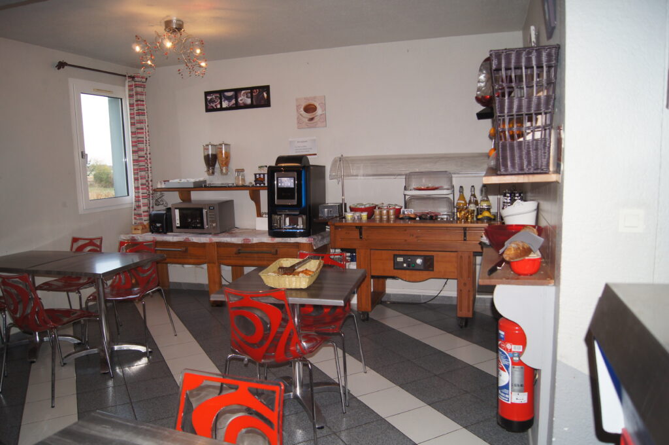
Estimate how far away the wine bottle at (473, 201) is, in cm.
417.8
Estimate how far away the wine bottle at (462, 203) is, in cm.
427.6
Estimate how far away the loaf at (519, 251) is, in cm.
207.2
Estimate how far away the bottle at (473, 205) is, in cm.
417.8
